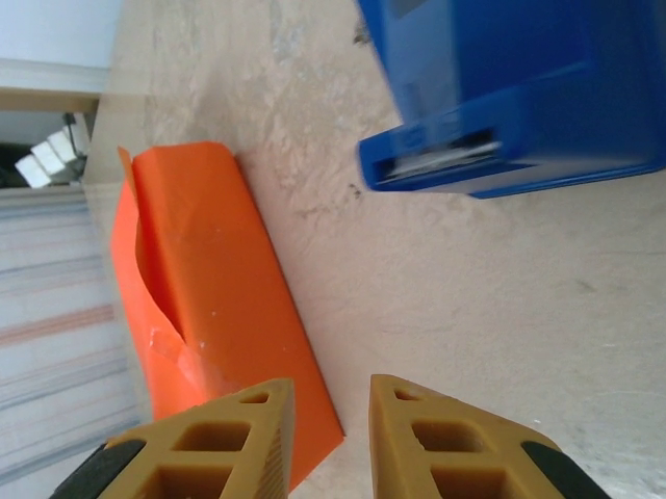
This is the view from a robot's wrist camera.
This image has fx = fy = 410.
Q: lateral delta fingertips to the orange paper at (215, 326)
A: left: 66 millimetres
Q: Can you tell how far the orange paper is from the camera?
A: 227 millimetres
